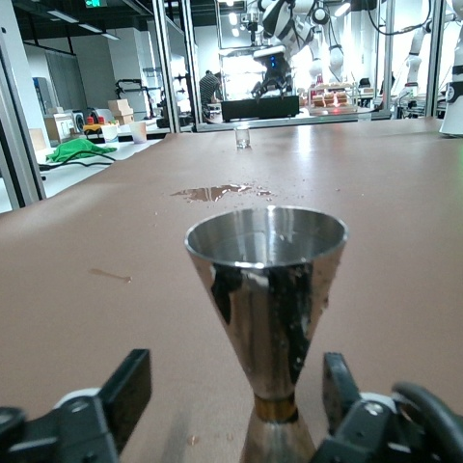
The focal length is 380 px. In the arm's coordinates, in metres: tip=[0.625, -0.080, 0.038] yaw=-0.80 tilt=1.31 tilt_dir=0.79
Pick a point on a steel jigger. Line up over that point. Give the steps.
Steel jigger: at (265, 279)
Where the gripper would land: (245, 444)
Offset right in the picture: about 0.018 m
Offset up in the picture: about -0.051 m (measured parallel to the ground, though from here the point appears above the landing spot)
Picture right, in the arm's axes = (cos(yaw), sin(yaw)) = (cos(-0.80), sin(-0.80)) = (0.697, -0.717)
Picture up, in the arm's axes = (-sin(yaw), cos(yaw)) = (0.717, 0.697)
Move = offset right * picture right + offset up * picture up = 0.018 * (0.697, -0.717) + (-0.051) * (0.717, 0.697) = (-0.024, -0.048) m
Target = tip + move = (0.625, -0.080) + (-0.024, -0.048) = (0.601, -0.128) m
Length of the move = sqrt((-0.024)^2 + (-0.048)^2) = 0.054 m
Already lined up (within 0.02 m)? 0.054 >= 0.02, so no
